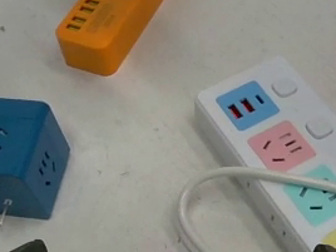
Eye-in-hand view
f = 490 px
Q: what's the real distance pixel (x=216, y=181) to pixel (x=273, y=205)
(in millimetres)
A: 58 millimetres or so.
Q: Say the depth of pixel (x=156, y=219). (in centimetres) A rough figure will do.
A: I'd say 34 centimetres.
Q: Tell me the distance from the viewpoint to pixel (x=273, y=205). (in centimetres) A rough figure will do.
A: Estimated at 30 centimetres.
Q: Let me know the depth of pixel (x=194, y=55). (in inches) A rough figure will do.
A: Around 17 inches.
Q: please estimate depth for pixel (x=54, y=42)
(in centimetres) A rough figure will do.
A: The depth is 45 centimetres.
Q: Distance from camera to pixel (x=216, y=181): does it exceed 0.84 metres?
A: no
